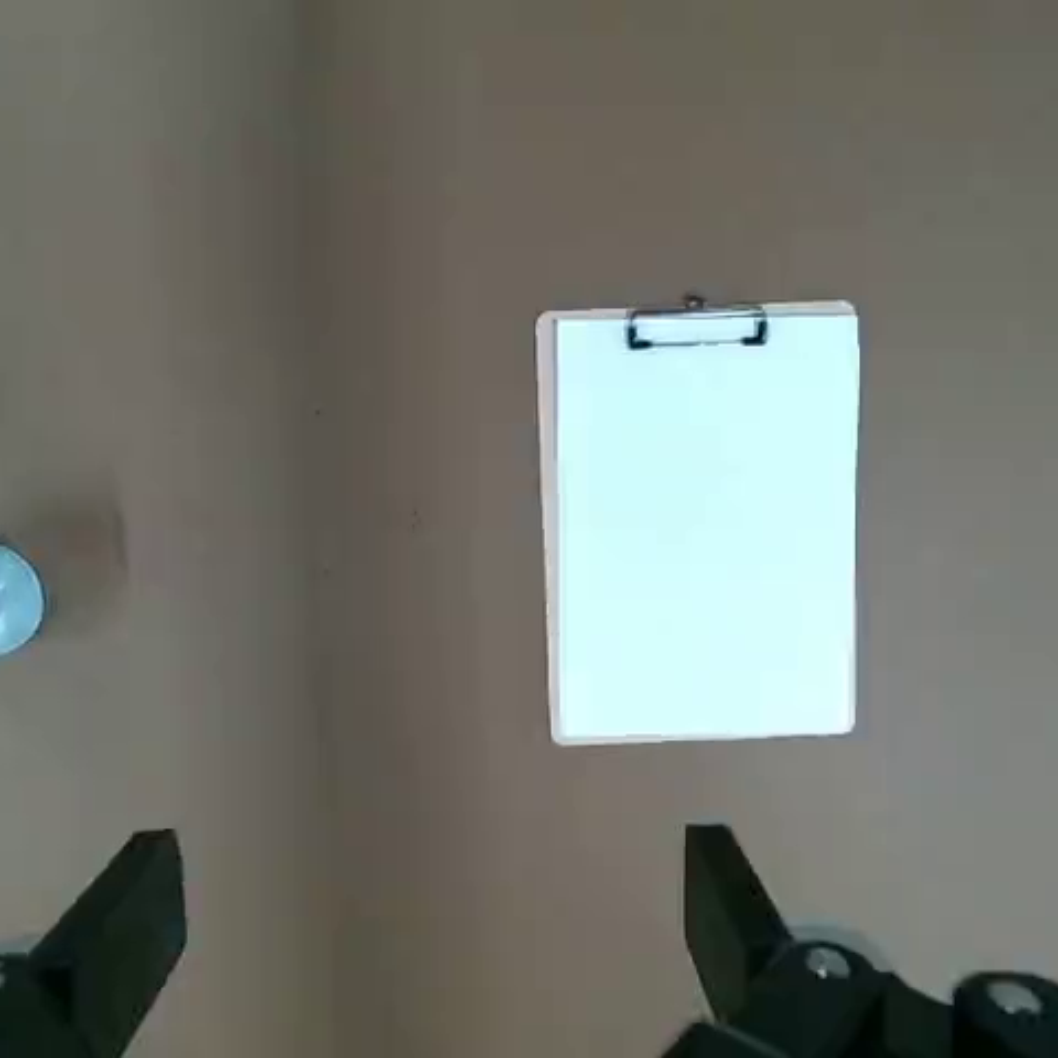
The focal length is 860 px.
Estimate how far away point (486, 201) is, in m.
0.585
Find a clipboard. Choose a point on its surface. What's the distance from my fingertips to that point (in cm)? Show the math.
Where the fingertips would meet: at (441, 831), depth ~ 15.6 cm
Clipboard: at (697, 419), depth ~ 59.7 cm
Forward = object depth - fingertip depth = 59.7 - 15.6 = 44.1 cm
Right of the fingertips ~ 15.5 cm
Down from the fingertips ~ -13.4 cm
Total distance = sqrt(forward**2 + right**2 + down**2) = sqrt(44.1**2 + 15.5**2 + (-13.4)**2) = 48.6 cm
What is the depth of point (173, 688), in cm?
61.9
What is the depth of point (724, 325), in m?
0.588
